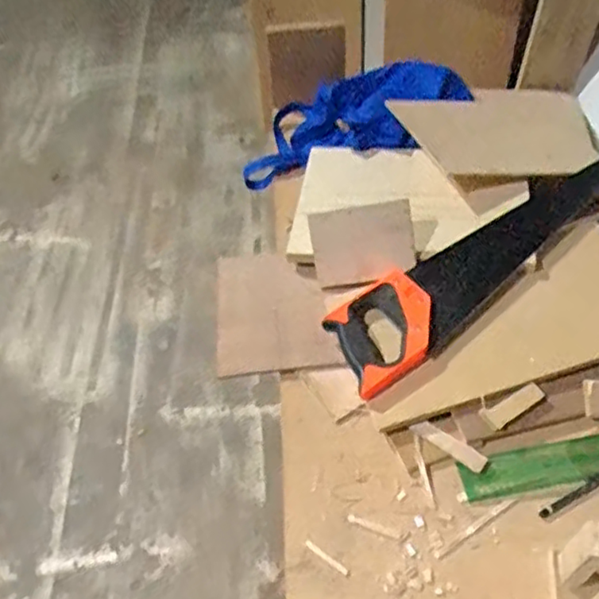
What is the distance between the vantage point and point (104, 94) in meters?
2.09

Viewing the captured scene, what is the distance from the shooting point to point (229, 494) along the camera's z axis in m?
1.47

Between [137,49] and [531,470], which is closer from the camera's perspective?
[531,470]

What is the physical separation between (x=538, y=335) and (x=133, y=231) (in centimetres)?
141.1

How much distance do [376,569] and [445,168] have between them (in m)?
0.52

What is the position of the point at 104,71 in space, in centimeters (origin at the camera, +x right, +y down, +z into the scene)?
(-65.6, -76.6, 213.2)

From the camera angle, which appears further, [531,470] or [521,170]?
[521,170]

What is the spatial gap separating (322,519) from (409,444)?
0.12 meters

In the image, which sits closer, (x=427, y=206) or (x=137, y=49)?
(x=427, y=206)

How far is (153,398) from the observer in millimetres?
1645

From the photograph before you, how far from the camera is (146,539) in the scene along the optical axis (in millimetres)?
1434

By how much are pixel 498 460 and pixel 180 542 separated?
37.77 inches

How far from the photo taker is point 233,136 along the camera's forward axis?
2.05m

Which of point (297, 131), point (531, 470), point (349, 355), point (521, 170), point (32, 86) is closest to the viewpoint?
point (531, 470)

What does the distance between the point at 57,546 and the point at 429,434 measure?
108.9 centimetres

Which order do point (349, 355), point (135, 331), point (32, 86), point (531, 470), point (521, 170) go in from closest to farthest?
point (531, 470)
point (349, 355)
point (521, 170)
point (135, 331)
point (32, 86)

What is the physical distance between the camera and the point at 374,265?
0.80 m

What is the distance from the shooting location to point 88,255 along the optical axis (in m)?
1.90

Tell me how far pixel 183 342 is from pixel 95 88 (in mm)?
965

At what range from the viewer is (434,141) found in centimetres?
89.6

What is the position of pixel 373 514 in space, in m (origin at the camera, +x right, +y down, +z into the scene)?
(0.076, 0.220, 0.650)

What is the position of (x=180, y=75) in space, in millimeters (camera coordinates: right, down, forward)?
(-404, -761, 2153)

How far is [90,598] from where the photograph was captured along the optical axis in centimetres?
135.1
